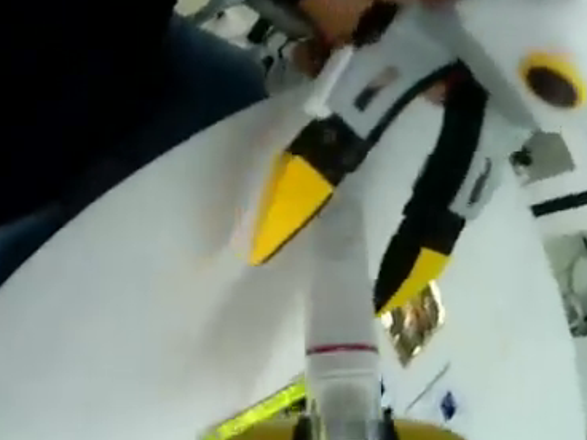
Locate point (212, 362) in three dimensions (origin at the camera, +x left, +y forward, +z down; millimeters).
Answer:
(40, 145, 65)

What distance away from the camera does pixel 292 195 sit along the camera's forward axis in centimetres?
13.0

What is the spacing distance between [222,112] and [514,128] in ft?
0.835

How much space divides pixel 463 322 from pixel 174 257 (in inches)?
9.23

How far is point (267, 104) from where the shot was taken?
0.201 m

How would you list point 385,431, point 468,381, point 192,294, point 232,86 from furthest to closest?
1. point 232,86
2. point 468,381
3. point 192,294
4. point 385,431

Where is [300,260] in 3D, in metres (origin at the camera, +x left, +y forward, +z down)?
(-0.004, 0.185, 0.022)

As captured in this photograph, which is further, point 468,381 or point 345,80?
point 468,381

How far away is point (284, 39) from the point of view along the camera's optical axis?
38.56 inches

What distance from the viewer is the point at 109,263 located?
134mm

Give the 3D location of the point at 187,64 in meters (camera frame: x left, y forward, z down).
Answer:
(0.105, 0.289, -0.152)

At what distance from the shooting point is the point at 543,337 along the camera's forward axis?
34.6 centimetres

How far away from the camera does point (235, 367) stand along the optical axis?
0.149m

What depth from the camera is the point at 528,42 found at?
0.079 metres

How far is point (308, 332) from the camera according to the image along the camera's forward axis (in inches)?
5.01

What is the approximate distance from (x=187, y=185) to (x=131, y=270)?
0.050 m

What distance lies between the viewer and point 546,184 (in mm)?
1544

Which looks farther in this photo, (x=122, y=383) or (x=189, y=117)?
(x=189, y=117)

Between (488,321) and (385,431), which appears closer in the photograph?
(385,431)

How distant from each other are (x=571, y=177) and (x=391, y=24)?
198.5cm

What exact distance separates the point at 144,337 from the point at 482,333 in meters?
0.280

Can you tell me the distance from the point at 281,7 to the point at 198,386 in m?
0.671

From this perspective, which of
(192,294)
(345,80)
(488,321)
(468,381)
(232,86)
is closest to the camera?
(345,80)
